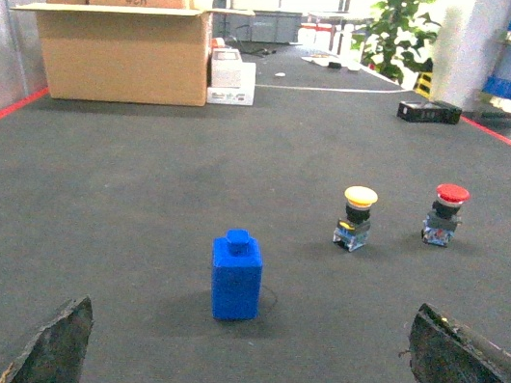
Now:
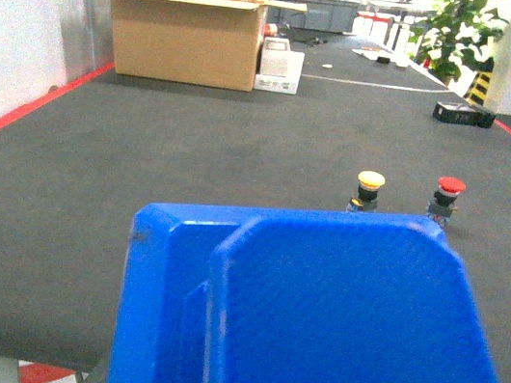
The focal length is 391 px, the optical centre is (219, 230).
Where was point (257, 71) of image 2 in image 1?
[209, 84]
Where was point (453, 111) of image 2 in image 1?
[418, 109]
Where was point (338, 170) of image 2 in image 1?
[313, 185]
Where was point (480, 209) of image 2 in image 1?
[479, 216]
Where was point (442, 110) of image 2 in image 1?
[406, 109]
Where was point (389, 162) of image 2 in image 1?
[366, 170]
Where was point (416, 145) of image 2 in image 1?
[390, 148]
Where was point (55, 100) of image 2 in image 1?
out of view
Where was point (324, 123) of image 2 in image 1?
[287, 133]
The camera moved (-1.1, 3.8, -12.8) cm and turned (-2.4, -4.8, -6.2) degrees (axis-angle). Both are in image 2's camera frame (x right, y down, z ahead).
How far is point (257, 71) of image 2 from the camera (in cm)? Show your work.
Match in image 1: (209, 84)
Lens distortion: small
With the camera's turn undone = (209, 84) rotated by (2.4, 4.8, 6.2) degrees = (259, 66)
Parallax in y = 66 - 71 = -5 px, too small to triangulate
Depth by eye ≈ 129.6 cm
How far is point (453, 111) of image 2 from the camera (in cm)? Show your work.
Match in image 1: (418, 109)
Lens distortion: small
With the camera's turn undone = (418, 109) rotated by (2.4, 4.8, 6.2) degrees = (478, 110)
Parallax in x = 478 - 453 = 25 px
Pixels from centre = 478 - 219 = 259 px
Depth = (focal length · move right - pixels from centre · move ahead) / parallax = (391 · (-1.1) - 259 · (-12.8)) / 25 = (-430.1 - (-3315.2)) / 25 = 2885.1 / 25 = 115.4 cm
